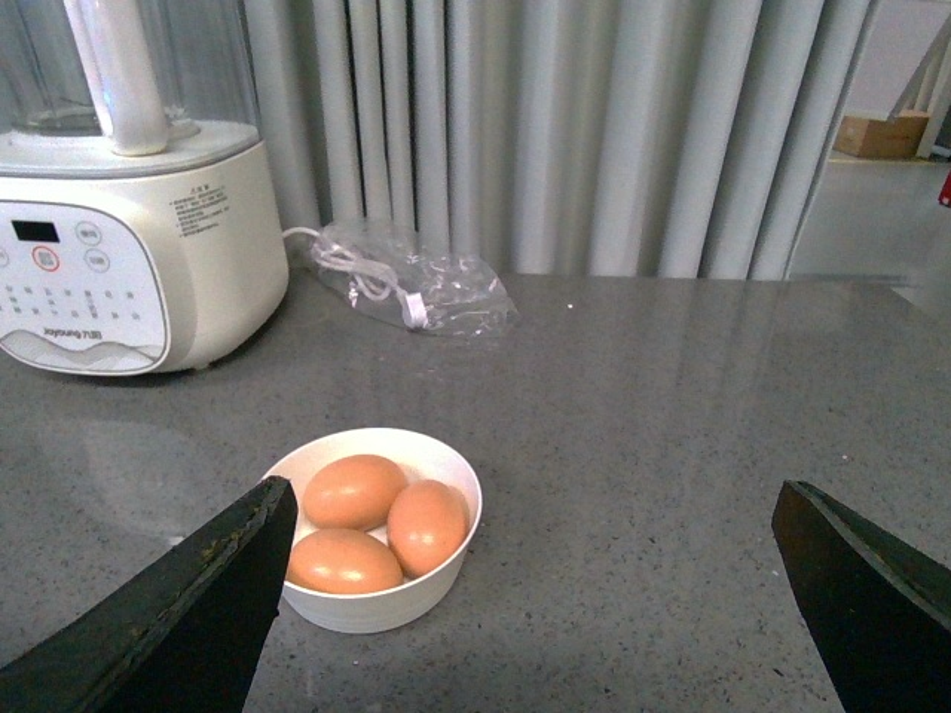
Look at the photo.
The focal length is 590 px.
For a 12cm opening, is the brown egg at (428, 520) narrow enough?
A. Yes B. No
A.
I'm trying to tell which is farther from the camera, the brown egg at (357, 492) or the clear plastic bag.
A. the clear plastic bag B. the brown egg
A.
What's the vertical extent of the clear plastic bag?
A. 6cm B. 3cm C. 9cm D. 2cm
A.
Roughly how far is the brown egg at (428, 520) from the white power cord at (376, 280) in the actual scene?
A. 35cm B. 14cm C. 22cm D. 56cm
A.
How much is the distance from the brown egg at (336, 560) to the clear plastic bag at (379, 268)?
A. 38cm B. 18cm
A.
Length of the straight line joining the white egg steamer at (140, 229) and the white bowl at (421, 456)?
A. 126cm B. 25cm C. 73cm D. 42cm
B.
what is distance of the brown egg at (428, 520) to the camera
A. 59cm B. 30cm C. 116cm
B.
